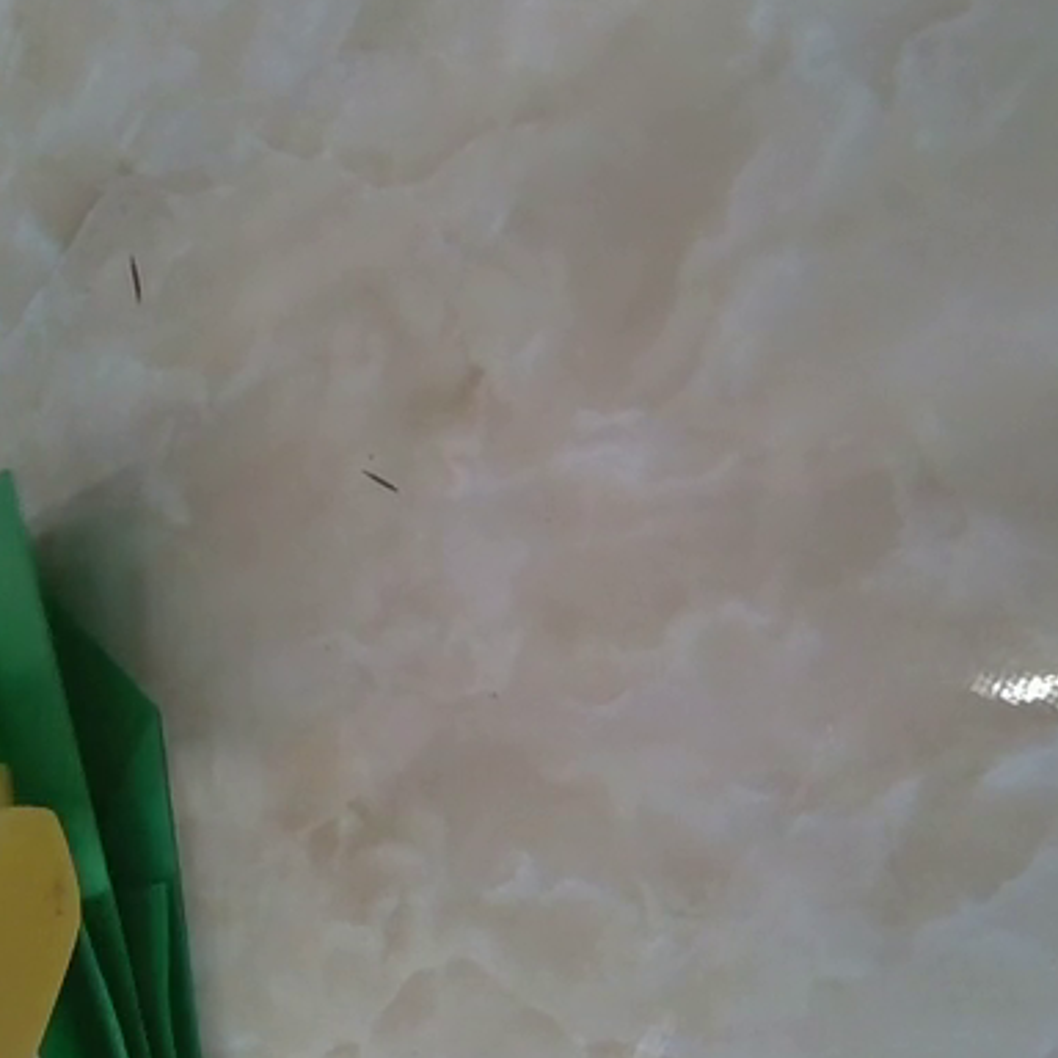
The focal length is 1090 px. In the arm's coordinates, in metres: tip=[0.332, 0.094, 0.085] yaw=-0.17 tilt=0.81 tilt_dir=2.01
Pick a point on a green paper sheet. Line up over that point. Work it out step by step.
Green paper sheet: at (6, 681)
Spot straight below the gripper: (872, 776)
Error right in the picture ~ -0.189 m
Error up in the picture ~ 0.012 m
Picture right, in the arm's axes = (cos(yaw), sin(yaw)) = (cos(-0.17), sin(-0.17)) = (0.986, -0.169)
Picture up, in the arm's axes = (-sin(yaw), cos(yaw)) = (0.169, 0.986)
Move = error right * picture right + error up * picture up = -0.189 * (0.986, -0.169) + 0.012 * (0.169, 0.986) = (-0.184, 0.044) m
Target = tip + move = (0.332, 0.094) + (-0.184, 0.044) = (0.148, 0.138) m
Length of the move = sqrt((-0.184)**2 + 0.044**2) = 0.189 m
Already lined up (within 0.02 m)? 0.189 >= 0.02, so no
